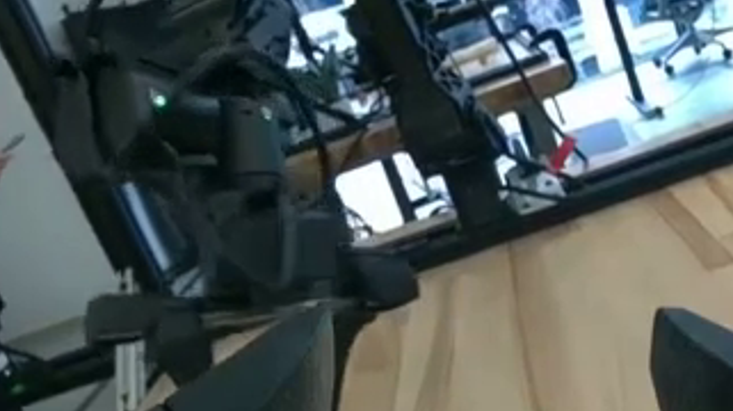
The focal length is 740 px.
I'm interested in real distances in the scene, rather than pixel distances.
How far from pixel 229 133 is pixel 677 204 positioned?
418 mm

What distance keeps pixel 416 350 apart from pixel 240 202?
23.0cm

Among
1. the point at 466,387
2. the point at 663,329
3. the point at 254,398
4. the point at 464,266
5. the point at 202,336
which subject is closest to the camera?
the point at 254,398

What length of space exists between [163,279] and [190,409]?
770 millimetres

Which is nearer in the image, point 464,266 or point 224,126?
point 224,126

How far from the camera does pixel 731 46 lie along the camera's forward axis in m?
3.52

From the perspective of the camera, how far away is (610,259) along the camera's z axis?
0.59m

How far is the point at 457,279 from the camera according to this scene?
685mm

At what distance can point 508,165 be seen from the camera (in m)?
0.76

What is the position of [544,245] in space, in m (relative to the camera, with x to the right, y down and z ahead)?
(0.166, 0.037, 0.678)

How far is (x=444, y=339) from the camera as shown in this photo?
1.899 ft

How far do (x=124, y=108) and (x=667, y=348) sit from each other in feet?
1.15

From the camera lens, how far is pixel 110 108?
404 millimetres

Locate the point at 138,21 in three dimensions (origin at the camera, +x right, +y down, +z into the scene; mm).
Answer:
(-119, -97, 406)

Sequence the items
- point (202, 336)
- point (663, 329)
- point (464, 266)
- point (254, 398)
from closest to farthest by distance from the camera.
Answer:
point (254, 398), point (663, 329), point (202, 336), point (464, 266)

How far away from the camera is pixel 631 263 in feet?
1.87

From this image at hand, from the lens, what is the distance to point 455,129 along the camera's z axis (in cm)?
70.2

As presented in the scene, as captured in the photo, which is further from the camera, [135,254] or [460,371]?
[135,254]

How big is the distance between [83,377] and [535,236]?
1.763 feet

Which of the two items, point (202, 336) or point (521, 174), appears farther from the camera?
point (521, 174)

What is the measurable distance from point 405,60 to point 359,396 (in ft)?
1.02

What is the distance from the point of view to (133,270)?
2.603 ft

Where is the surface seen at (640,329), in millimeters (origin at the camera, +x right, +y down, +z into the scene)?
(182, 82, 475)
